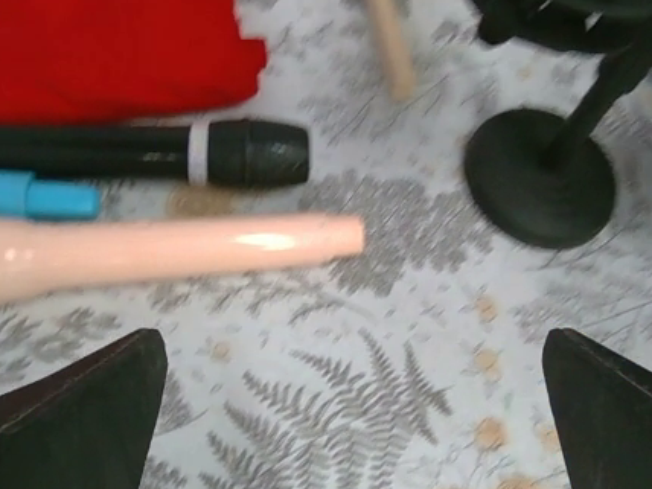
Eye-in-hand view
camera-to-folded red cloth near x=15, y=11 distance - 42 centimetres
camera-to-surface at x=35, y=393 distance - 10 centimetres
camera-to-surface at x=8, y=230 distance - 34 centimetres
camera-to-surface at x=153, y=90 distance - 41 centimetres
